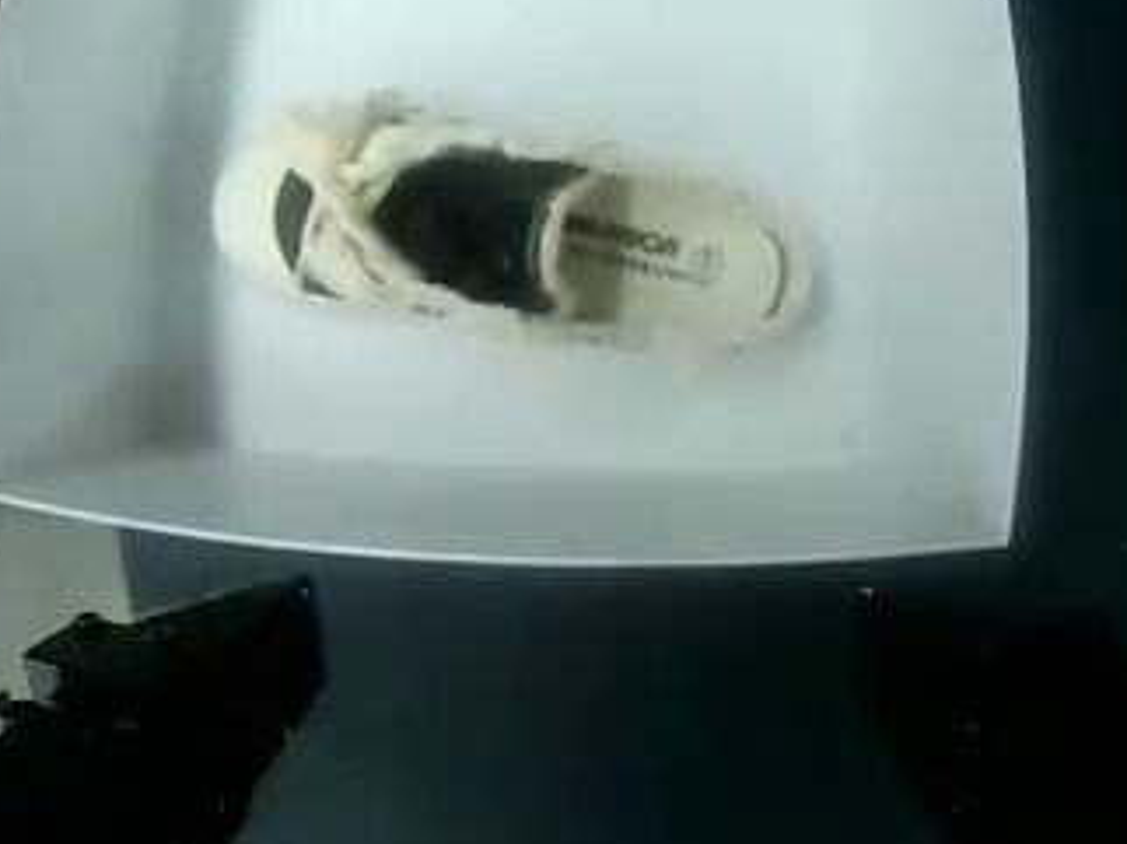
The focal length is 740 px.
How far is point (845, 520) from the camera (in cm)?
24.6
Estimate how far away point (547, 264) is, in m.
0.26
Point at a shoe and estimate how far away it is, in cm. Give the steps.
Position in the image: (369, 204)
Edge pixels: (499, 324), (526, 144)
Apparent size = √((526 − 499)² + (324 − 144)²) = 182 px
True size ≈ 7.0 cm
Distance from the camera = focal length × true size ÷ apparent size = 740 × 7.0 ÷ 182 = 28.5 cm
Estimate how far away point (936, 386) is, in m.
0.26
